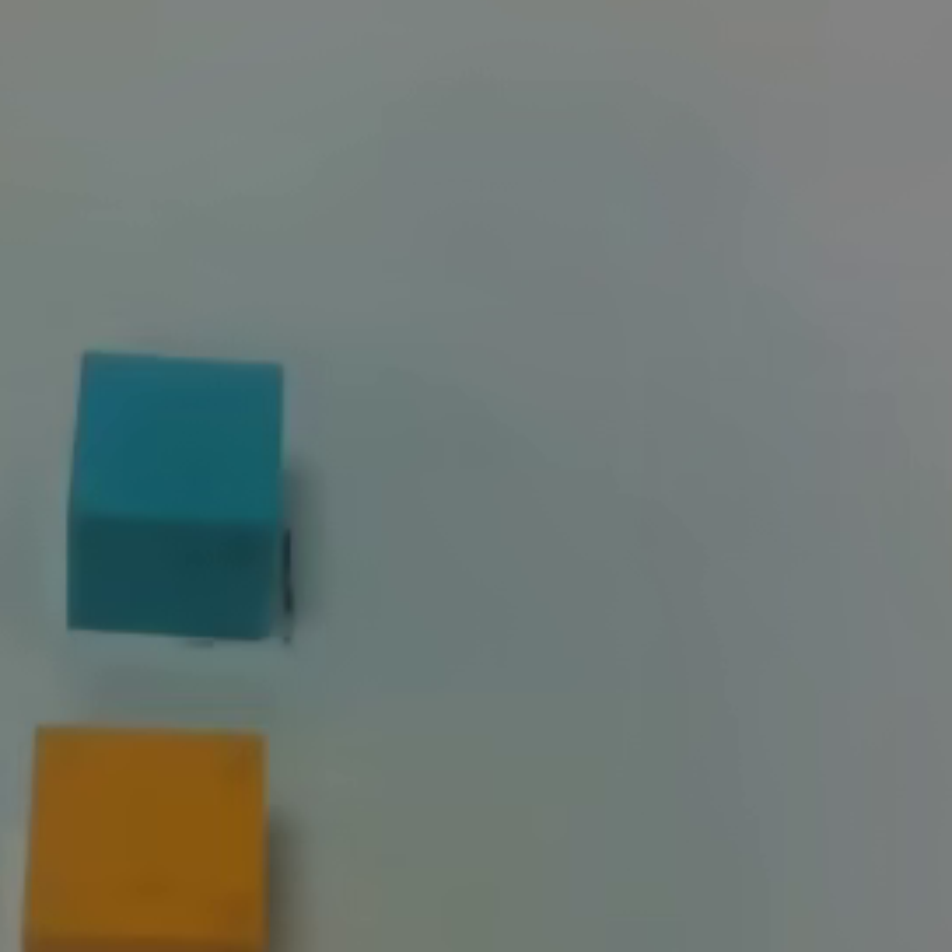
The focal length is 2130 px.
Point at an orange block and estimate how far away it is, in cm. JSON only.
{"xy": [145, 855], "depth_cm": 35.9}
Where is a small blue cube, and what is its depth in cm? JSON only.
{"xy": [176, 453], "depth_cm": 41.1}
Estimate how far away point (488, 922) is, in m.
0.396
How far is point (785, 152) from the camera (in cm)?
52.3
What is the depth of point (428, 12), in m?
0.548
